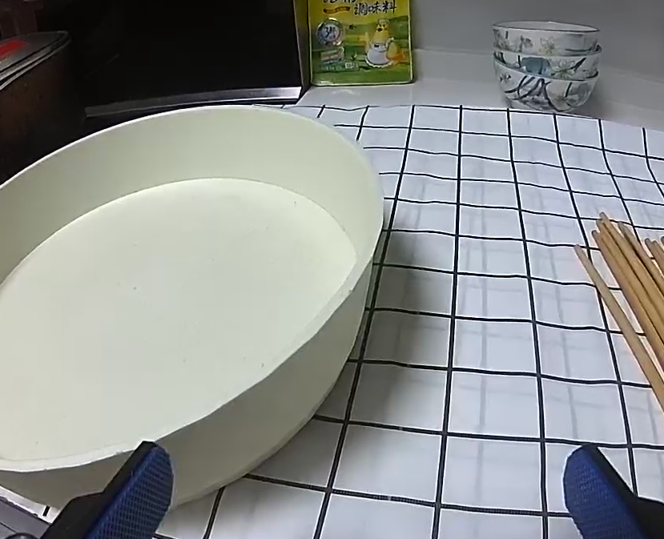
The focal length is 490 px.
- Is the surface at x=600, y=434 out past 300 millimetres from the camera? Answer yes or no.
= No
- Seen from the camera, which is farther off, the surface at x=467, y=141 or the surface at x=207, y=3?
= surface at x=207, y=3
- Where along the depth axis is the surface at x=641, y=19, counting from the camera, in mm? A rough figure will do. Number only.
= 460
